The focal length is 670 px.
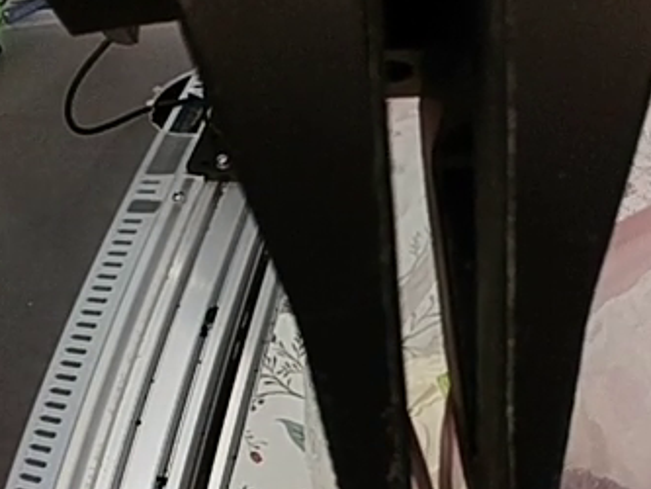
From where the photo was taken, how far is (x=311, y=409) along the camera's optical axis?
0.415 metres

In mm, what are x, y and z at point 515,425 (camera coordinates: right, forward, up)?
(18, 60, -17)

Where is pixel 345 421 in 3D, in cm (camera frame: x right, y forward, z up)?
(0.2, 6.1, -1.6)

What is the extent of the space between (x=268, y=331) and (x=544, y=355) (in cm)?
40.6

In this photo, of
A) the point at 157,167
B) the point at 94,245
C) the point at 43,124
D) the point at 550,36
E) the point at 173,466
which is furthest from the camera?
the point at 43,124

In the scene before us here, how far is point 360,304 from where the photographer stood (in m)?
0.059

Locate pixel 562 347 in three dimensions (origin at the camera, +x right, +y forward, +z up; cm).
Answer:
(2.2, 5.8, -0.9)

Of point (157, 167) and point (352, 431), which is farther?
point (157, 167)

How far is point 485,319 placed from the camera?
6.3cm

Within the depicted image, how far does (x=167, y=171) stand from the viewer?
570 mm

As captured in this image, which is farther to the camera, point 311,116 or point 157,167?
point 157,167

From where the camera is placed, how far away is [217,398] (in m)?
0.429

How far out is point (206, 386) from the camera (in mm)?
435

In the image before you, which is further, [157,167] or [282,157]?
[157,167]

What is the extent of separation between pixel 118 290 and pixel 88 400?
0.091m

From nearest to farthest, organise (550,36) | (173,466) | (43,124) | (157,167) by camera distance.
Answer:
(550,36)
(173,466)
(157,167)
(43,124)

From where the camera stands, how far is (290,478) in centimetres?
38.8

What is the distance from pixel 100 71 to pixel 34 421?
401mm

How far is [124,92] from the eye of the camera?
2.150 feet

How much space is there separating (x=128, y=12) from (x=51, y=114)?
62.9 centimetres

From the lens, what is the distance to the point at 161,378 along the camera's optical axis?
44.2 centimetres

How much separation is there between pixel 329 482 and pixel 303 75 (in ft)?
1.192
